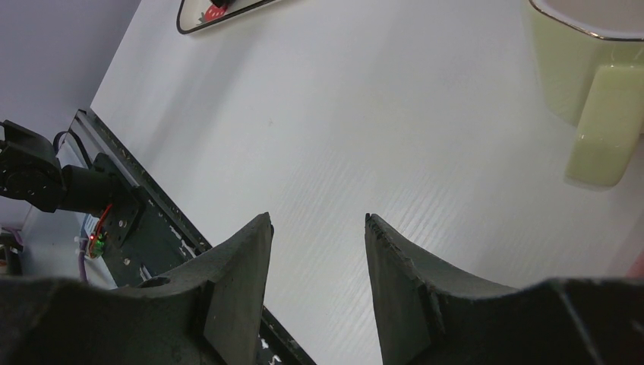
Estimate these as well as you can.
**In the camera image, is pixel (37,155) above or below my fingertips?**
above

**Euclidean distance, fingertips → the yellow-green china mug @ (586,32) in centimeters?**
about 11.6 centimetres

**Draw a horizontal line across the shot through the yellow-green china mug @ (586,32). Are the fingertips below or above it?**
below

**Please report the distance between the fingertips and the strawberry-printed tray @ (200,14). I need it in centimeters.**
about 44.9 centimetres

